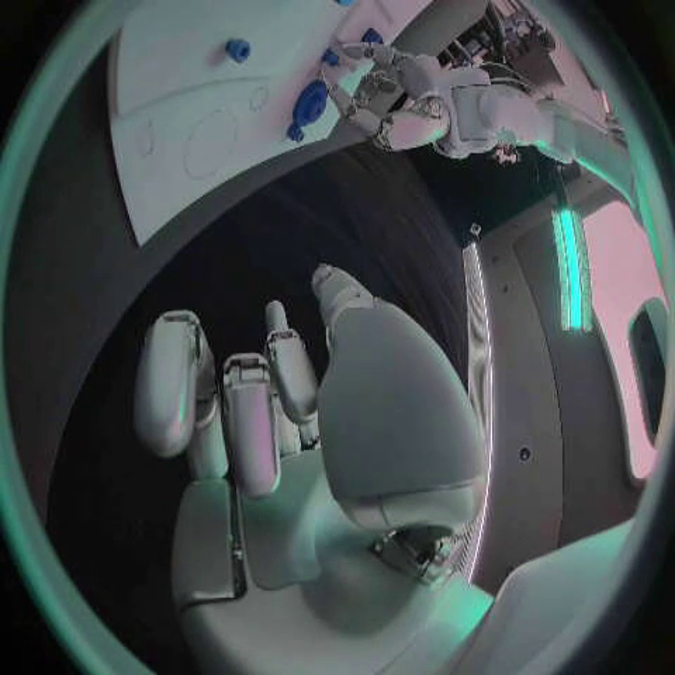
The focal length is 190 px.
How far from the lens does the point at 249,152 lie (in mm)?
182

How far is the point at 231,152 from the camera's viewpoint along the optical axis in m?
0.155

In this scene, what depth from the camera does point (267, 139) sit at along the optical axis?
0.190m

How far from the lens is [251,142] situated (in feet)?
0.556

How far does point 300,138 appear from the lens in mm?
218
